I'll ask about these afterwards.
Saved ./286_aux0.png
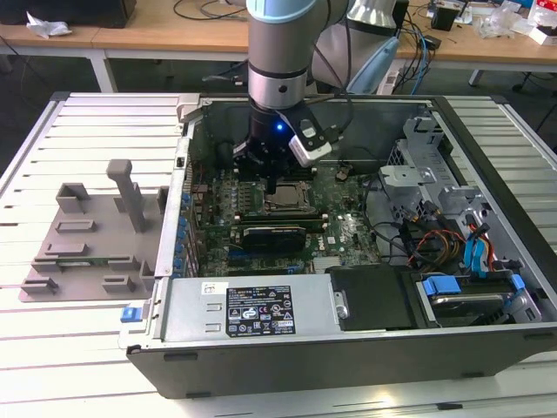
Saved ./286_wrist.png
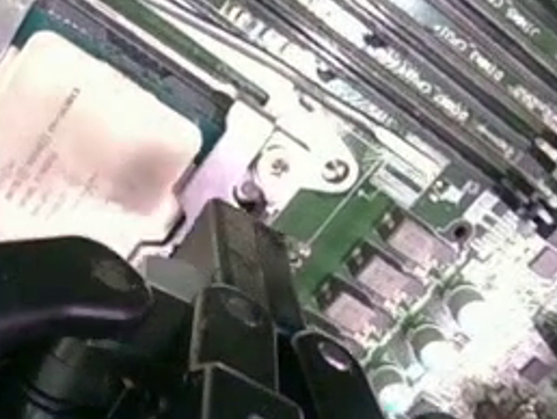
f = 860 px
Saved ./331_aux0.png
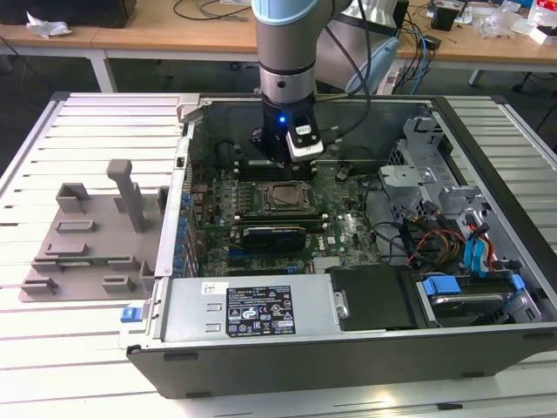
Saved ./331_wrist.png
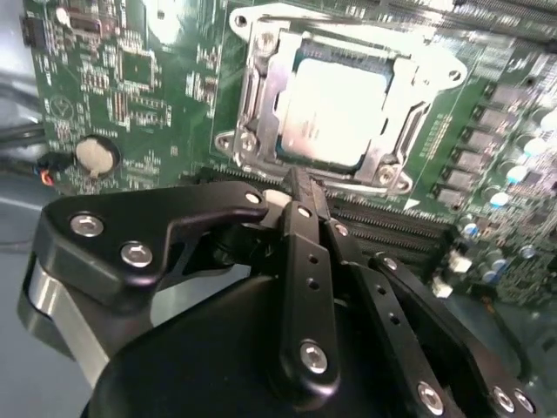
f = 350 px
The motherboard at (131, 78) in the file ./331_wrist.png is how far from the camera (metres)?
0.165 m

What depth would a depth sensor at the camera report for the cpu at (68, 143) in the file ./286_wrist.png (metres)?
0.166 m

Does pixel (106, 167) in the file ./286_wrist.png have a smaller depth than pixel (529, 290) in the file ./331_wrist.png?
Yes

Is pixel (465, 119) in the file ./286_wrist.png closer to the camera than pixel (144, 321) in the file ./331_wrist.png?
No

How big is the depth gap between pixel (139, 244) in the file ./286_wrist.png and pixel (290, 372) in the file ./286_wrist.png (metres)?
0.057 m

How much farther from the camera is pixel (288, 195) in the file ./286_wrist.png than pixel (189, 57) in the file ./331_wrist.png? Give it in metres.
0.024 m

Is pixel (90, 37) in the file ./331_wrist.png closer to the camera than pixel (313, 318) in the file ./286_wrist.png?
Yes

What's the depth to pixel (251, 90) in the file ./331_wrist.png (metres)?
0.155 m

